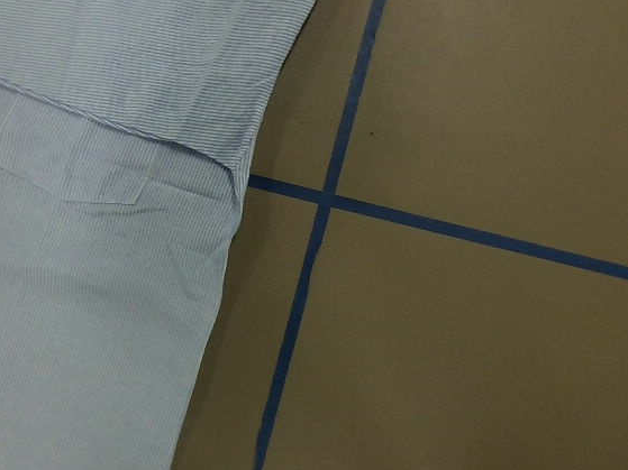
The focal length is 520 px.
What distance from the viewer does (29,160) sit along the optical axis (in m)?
0.39

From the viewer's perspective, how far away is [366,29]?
1.295 feet

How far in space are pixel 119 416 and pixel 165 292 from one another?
102 mm

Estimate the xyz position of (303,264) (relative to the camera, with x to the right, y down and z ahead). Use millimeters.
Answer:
(-8, 22, 394)

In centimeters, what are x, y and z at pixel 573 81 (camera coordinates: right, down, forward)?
(19.6, -11.6, 39.7)

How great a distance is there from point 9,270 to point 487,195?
36.3 cm

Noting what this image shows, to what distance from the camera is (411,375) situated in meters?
0.39

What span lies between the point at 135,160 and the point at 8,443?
236 mm

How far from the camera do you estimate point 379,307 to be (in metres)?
0.40

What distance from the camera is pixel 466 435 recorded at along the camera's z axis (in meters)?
0.40

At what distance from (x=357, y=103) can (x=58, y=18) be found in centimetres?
23.5

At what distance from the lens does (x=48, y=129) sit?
387 millimetres

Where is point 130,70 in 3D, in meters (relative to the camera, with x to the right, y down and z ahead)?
(-0.138, -0.124, 0.388)

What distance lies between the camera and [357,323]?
0.39 metres

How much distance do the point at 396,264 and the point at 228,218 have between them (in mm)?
131

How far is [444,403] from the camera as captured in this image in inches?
15.54

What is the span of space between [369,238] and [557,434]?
8.14 inches

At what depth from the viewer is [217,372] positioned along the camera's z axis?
393 mm
